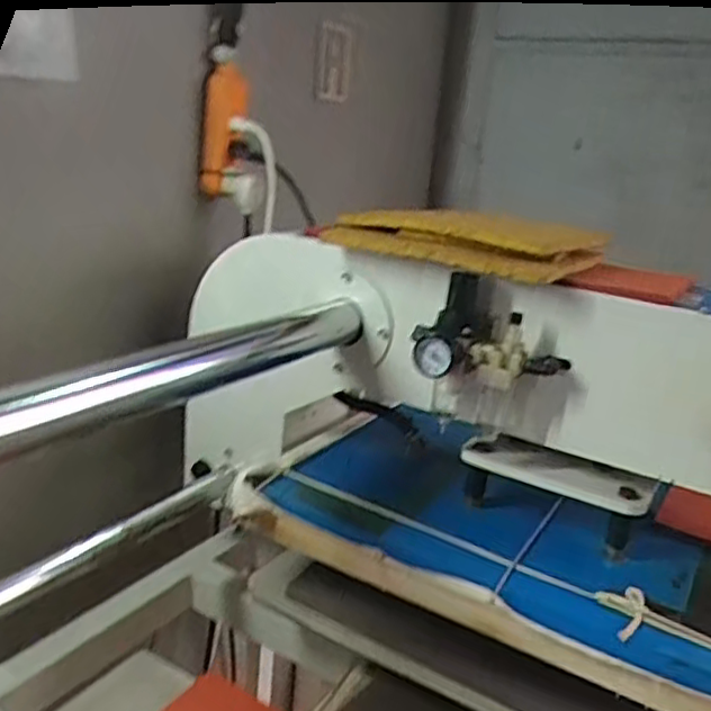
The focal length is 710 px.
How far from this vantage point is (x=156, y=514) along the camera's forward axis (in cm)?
82.7

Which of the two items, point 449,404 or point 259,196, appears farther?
point 259,196

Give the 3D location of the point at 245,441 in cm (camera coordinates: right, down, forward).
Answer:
(-14.1, 11.1, 91.8)

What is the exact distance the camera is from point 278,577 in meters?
0.857

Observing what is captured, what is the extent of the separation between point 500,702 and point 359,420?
349 mm

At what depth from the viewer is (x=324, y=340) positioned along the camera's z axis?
0.789 meters

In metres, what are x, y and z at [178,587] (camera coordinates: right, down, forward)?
(-0.243, 0.318, 0.978)

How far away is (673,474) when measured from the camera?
65.5cm

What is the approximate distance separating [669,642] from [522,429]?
22.4 cm

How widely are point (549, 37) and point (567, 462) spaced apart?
45.97 inches

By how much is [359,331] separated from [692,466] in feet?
1.183

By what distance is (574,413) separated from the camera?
679 mm

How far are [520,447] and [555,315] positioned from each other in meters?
0.149

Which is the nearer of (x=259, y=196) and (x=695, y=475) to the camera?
(x=695, y=475)

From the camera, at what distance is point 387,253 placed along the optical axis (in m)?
0.730

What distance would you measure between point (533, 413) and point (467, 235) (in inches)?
7.31

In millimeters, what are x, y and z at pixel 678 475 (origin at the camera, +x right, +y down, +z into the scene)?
(296, 110, 653)

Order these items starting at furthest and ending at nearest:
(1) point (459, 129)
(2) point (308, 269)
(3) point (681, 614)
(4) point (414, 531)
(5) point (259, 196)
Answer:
(1) point (459, 129)
(5) point (259, 196)
(2) point (308, 269)
(4) point (414, 531)
(3) point (681, 614)

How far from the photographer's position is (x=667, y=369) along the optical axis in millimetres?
642

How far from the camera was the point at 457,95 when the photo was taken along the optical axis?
5.716 ft

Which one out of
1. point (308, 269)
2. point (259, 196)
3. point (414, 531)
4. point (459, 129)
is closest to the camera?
point (414, 531)

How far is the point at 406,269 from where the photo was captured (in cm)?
72.8

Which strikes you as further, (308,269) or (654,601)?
(308,269)
